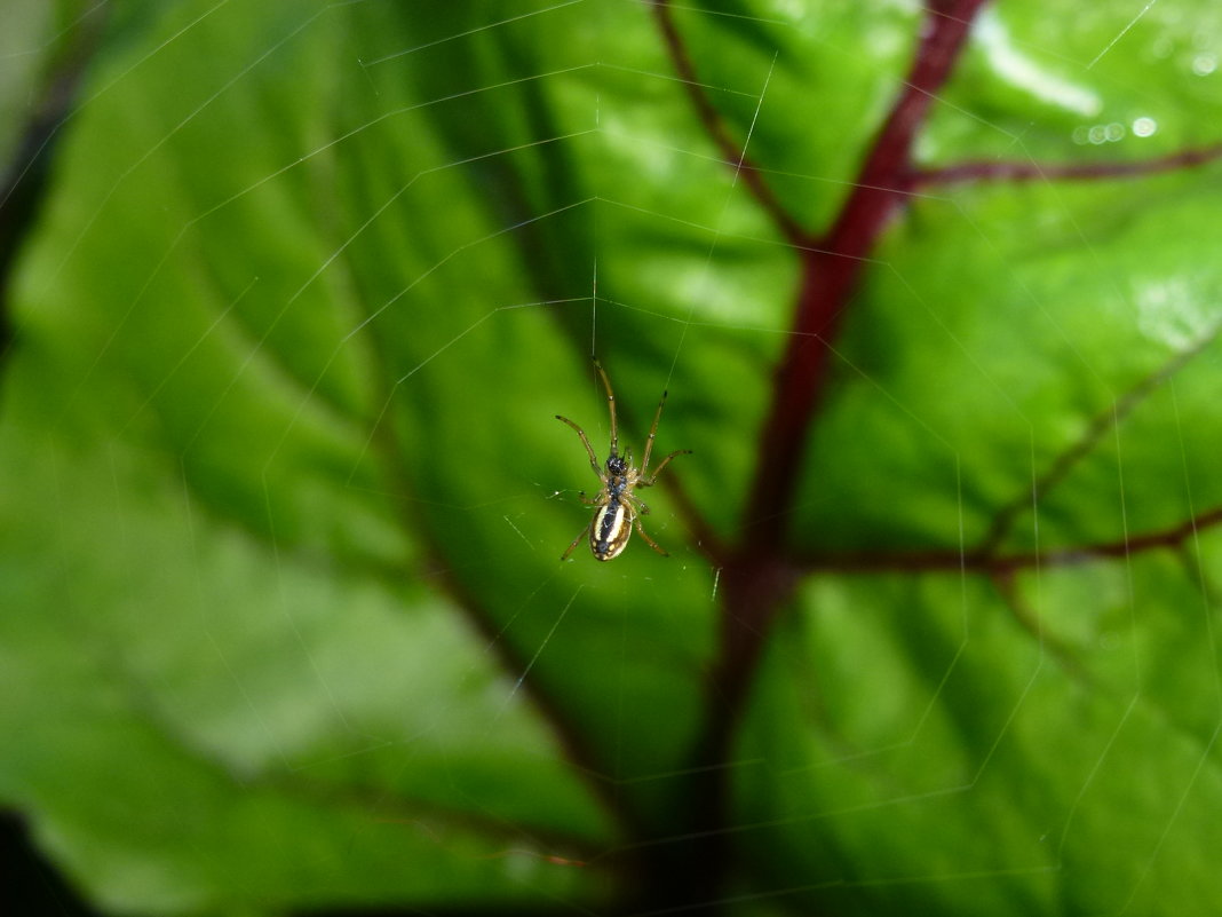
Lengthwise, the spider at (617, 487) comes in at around 1.2 cm.
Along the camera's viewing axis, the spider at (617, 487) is 10.1 cm out.
